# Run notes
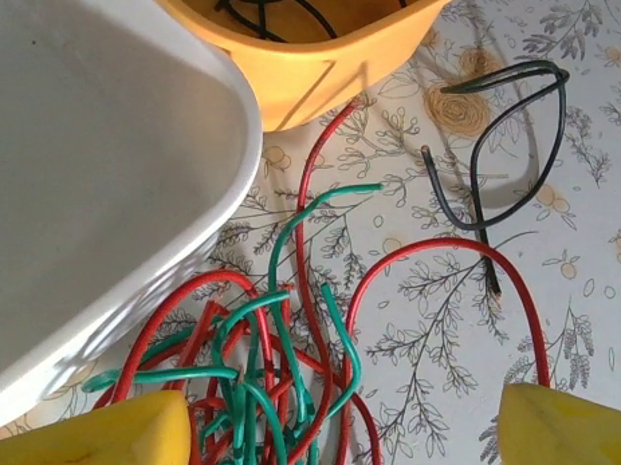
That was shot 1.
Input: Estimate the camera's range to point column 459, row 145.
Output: 10.6 inches
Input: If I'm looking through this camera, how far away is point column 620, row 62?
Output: 12.8 inches
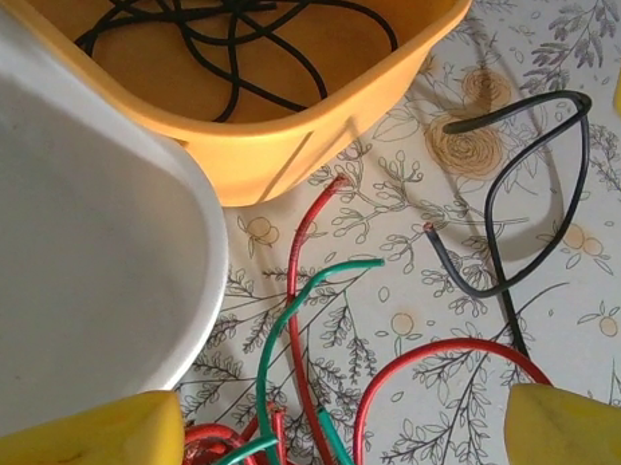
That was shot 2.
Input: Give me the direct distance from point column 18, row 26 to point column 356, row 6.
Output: 6.2 inches
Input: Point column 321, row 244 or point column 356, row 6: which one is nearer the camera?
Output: Point column 321, row 244
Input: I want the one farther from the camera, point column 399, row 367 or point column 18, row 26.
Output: Point column 399, row 367
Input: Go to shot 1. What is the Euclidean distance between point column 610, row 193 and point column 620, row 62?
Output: 4.4 inches
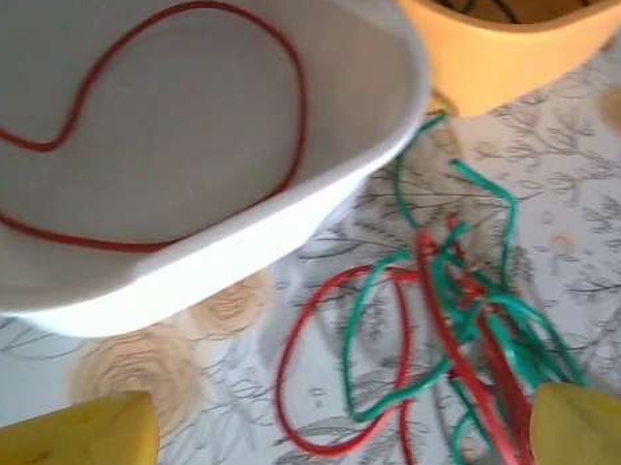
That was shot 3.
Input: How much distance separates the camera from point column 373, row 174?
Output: 8.7 inches
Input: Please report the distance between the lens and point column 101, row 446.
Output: 3.0 inches
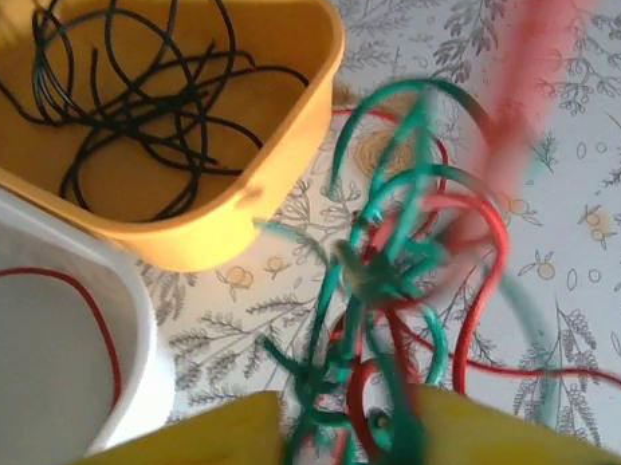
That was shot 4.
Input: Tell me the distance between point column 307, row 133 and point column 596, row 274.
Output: 6.1 inches
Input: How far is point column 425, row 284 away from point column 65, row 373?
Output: 6.8 inches
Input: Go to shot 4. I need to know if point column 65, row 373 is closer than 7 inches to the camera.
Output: No
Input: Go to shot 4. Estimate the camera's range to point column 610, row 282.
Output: 9.5 inches
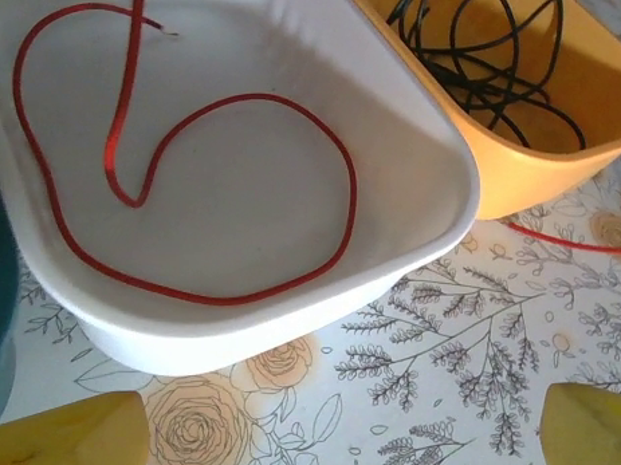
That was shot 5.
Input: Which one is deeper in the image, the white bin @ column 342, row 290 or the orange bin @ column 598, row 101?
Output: The orange bin
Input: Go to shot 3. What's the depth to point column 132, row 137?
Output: 8.4 inches
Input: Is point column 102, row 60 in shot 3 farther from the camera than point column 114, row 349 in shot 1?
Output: Yes
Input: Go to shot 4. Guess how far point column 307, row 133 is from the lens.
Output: 10.2 inches
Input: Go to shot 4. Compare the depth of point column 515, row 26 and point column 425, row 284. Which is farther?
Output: Point column 515, row 26
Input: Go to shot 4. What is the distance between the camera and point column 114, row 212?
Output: 11.2 inches
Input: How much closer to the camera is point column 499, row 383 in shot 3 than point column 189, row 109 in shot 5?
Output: 3.7 inches
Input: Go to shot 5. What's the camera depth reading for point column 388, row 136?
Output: 9.6 inches
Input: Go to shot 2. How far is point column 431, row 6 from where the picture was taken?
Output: 9.0 inches
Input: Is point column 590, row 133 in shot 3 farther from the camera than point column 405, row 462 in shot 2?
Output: Yes
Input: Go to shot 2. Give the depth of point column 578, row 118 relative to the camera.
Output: 10.1 inches
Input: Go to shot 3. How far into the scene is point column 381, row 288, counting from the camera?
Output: 7.8 inches
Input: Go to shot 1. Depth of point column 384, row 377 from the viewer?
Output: 8.2 inches
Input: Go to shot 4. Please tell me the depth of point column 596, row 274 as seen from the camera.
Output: 9.6 inches
